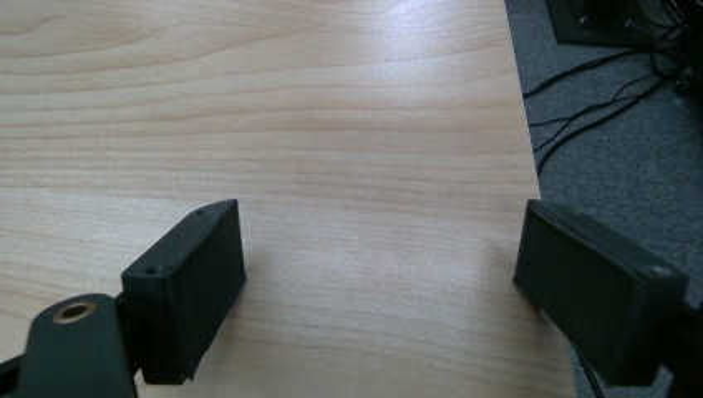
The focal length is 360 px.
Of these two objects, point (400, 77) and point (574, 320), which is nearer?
point (574, 320)

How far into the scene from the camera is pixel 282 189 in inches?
4.60

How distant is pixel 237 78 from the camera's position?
141mm

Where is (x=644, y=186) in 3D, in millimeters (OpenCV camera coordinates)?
(801, -33, 977)

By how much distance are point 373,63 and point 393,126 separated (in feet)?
0.109

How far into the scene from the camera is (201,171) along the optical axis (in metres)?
0.120

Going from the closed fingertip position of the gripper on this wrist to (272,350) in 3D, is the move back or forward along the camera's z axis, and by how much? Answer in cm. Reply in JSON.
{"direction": "back", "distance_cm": 1.8}

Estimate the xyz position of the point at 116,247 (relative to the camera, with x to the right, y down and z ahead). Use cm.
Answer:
(-7.0, 1.5, 10.7)

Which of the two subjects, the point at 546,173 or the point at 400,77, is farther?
the point at 546,173

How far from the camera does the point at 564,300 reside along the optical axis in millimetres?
73

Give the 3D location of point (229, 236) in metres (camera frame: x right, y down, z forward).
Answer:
(-0.027, 0.009, 0.081)

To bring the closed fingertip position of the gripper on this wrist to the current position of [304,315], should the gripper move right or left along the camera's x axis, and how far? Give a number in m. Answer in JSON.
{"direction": "left", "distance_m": 0.021}

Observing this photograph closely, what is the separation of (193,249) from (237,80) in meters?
0.093

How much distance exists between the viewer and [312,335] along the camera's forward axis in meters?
0.096

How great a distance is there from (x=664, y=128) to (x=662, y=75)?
0.236 m

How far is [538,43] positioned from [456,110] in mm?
1378

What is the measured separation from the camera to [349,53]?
147mm

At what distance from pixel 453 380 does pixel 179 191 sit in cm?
9.8

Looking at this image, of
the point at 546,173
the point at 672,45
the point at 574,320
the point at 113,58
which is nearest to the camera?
the point at 574,320

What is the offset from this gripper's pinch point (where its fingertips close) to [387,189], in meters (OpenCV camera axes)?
(0.003, -0.009, 0.004)

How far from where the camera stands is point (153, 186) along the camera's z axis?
0.385 ft

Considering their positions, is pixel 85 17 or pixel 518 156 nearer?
pixel 518 156

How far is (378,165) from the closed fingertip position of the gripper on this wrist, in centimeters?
2.0

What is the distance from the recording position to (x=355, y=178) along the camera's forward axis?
0.119 m

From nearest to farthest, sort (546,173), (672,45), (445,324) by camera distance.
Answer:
(445,324) → (546,173) → (672,45)

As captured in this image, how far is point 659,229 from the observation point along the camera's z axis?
3.008 feet

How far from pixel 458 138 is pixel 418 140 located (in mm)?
14
